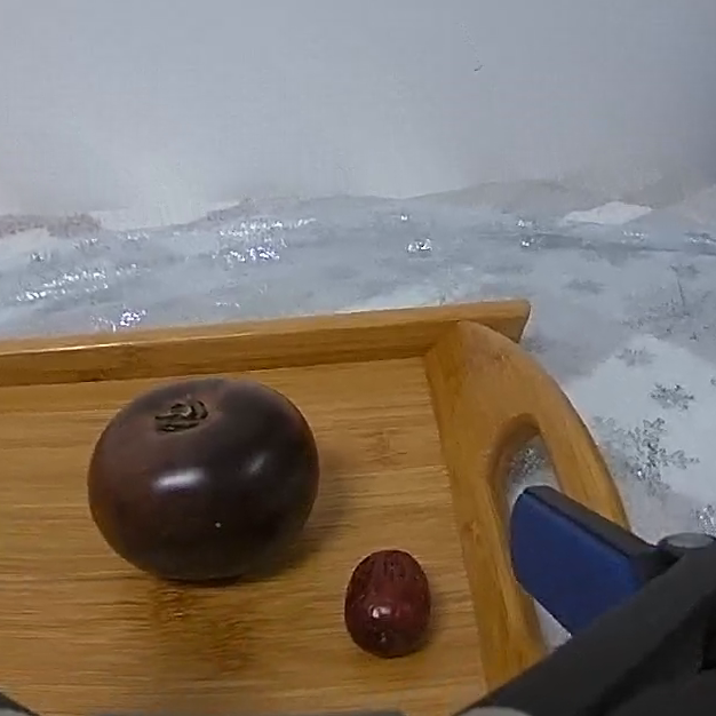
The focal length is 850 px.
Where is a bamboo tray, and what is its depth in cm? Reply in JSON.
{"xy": [421, 406], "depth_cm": 30.5}
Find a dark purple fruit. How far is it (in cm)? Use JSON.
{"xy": [205, 468], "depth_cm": 22.4}
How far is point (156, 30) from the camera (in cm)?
60.1
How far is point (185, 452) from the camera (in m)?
0.227
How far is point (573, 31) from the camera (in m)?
0.589
